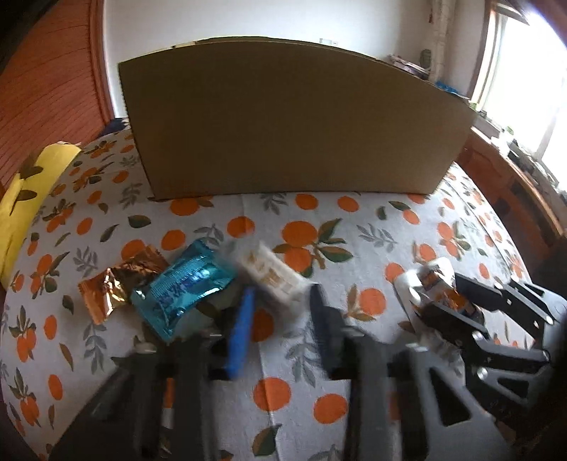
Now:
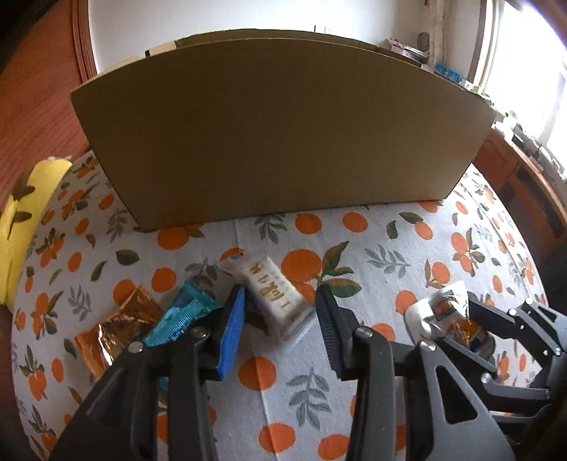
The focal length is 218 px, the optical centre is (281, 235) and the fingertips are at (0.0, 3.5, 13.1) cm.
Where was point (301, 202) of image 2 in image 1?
[301, 184]
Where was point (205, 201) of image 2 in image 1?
[219, 174]
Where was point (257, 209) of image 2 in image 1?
[263, 187]
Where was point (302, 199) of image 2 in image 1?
[303, 182]
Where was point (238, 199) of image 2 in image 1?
[248, 175]
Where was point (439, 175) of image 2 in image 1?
[425, 171]
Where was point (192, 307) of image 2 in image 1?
[199, 260]
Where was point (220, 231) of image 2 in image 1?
[228, 202]
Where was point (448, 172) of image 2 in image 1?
[433, 170]
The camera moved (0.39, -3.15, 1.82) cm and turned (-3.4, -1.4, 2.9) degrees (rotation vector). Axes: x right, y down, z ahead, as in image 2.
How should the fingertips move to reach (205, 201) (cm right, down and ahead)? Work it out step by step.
Same point in image 1: (219, 174)
Lens distortion: small
Without the rotation = (219, 174) rotated by (3.4, 1.4, -2.9) degrees = (220, 163)
Shift in y = 163 - 201 = -38 px
Pixels from centre = 163 - 235 = -72 px
Depth = (focal length * move down - pixels from centre * move ahead) / shift = (218 * (-3.15) - (-72) * 1.82) / (-38) = (-686.7 - (-131.04)) / (-38) = -555.66 / (-38) = 14.6 cm
Right of the camera ≈ -5.4 cm
Down from the camera ≈ -2.3 cm
Offset = (right, down, depth) - fingertips = (-5.4, -2.3, 14.6) - (0.0, 3.5, 13.1) = (-5.4, -5.8, 1.5) cm
Would the fingertips close on that exact spot? no
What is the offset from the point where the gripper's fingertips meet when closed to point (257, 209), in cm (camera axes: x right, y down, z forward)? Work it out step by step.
Same point in image 1: (263, 187)
Lens distortion: small
Without the rotation = (263, 187) rotated by (3.4, 1.4, -2.9) degrees = (265, 174)
Shift in y = 174 - 209 = -35 px
Pixels from centre = 174 - 235 = -61 px
Depth = (focal length * move down - pixels from centre * move ahead) / shift = (218 * (-3.15) - (-61) * 1.82) / (-35) = (-686.7 - (-111.02)) / (-35) = -575.68 / (-35) = 16.4 cm
Right of the camera = (x - centre x) * depth / focal length = (257 - 281) * 16.4 / 218 = -1.8 cm
Down from the camera = (y - centre y) * depth / focal length = (209 - 235) * 16.4 / 218 = -2.0 cm
Offset = (right, down, depth) - fingertips = (-1.8, -2.0, 16.4) - (0.0, 3.5, 13.1) = (-1.8, -5.5, 3.3) cm
Would the fingertips close on that exact spot? no
